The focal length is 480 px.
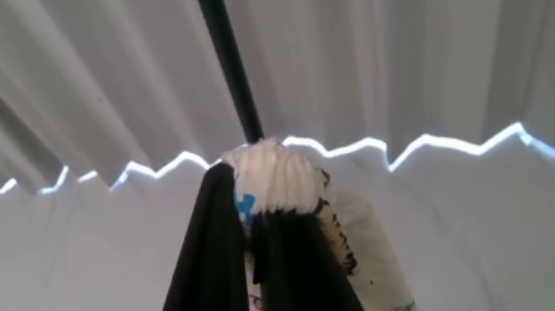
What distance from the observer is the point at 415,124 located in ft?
4.979

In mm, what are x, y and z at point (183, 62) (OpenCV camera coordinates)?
(-266, -262, 1361)

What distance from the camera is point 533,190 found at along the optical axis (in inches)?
54.58

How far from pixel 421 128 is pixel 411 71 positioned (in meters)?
0.226

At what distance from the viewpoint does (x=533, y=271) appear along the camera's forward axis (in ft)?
4.109

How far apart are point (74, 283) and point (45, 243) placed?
0.694ft

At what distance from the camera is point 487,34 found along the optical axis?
1282 mm

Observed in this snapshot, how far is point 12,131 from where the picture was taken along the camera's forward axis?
152.5 cm

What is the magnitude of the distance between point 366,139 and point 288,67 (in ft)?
1.264

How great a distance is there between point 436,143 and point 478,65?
0.280m

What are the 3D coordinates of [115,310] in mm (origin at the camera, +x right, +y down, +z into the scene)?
(-477, 462, 1354)

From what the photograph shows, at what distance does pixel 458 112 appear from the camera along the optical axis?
1.475 metres

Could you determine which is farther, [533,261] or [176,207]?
[176,207]

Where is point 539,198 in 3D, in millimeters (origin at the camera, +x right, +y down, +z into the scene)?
(679, 117, 1372)

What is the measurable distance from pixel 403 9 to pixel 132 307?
1079 mm

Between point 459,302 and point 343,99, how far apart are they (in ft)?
2.091

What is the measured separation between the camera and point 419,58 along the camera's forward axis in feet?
4.479

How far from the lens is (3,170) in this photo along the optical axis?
167.2 centimetres

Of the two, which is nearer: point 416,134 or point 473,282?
point 473,282

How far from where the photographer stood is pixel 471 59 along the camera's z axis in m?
1.342

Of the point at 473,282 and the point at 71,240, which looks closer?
the point at 473,282
